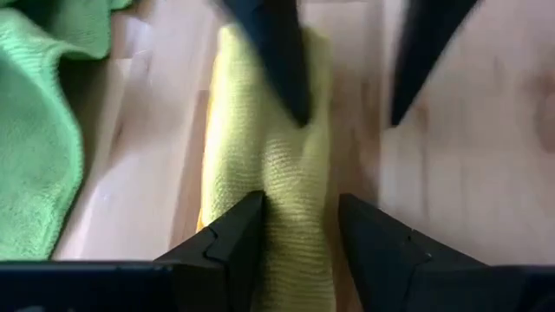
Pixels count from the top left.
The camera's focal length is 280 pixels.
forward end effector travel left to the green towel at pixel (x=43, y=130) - 0.035 m
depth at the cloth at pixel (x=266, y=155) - 0.106 m
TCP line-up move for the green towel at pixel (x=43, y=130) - left by 0.125 m and up by 0.022 m
